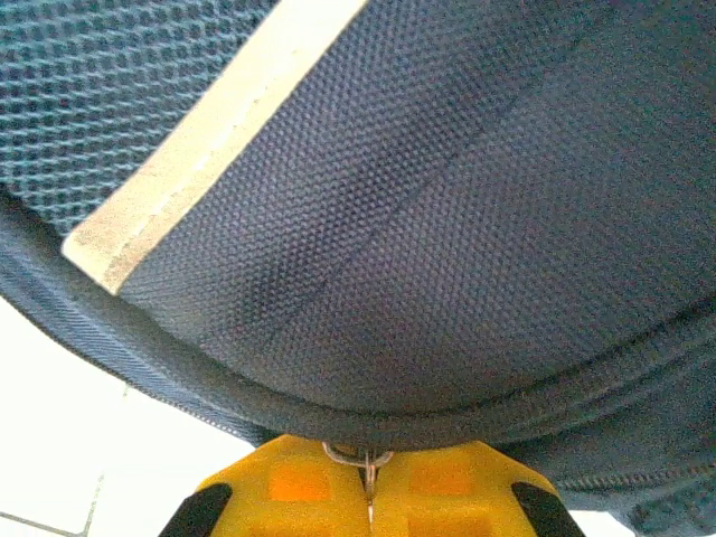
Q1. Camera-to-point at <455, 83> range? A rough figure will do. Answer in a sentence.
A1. The camera is 63 mm from the point at <455, 83>.

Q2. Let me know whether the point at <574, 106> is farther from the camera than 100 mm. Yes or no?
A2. no

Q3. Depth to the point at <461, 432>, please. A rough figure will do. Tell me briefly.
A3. 71 mm, roughly.

